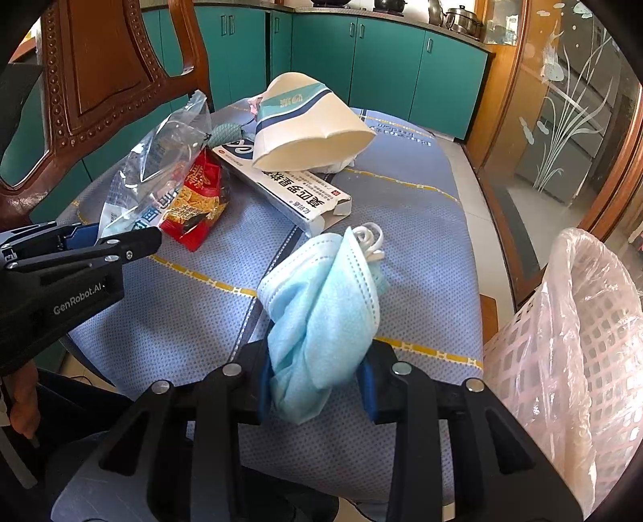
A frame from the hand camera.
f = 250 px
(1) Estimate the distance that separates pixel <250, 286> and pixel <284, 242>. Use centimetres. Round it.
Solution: Best guess: 4 cm.
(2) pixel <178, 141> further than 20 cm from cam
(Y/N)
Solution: N
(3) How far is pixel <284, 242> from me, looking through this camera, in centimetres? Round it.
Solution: Around 16 cm.
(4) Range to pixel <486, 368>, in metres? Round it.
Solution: The camera is 0.17 m from pixel <486, 368>.
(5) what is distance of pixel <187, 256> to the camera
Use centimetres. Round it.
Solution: Roughly 16 cm from the viewpoint.
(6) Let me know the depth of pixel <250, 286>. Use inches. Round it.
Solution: Depth: 6 in.
